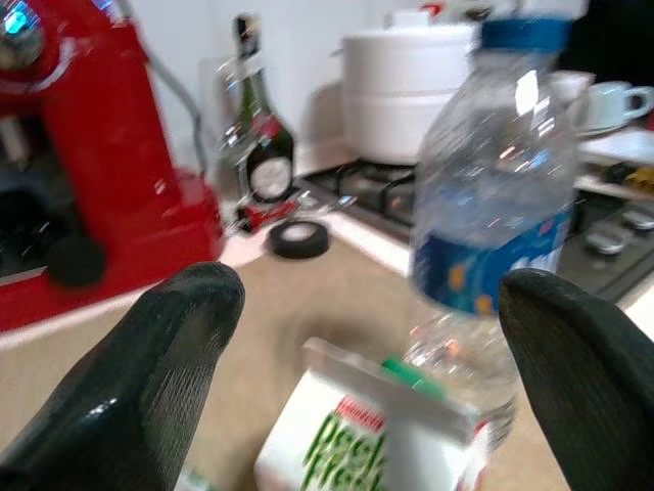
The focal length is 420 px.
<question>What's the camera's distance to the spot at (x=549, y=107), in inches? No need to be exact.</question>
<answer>The depth is 6 in.</answer>
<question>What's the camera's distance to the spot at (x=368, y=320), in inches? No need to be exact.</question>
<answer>The depth is 14 in.</answer>
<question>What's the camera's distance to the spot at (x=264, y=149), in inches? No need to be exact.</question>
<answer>The depth is 22 in.</answer>
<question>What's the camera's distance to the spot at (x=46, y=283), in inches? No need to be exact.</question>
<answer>The depth is 15 in.</answer>
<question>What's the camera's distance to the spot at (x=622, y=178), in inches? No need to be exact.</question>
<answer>The depth is 23 in.</answer>
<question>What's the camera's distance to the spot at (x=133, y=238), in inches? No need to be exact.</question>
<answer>The depth is 16 in.</answer>
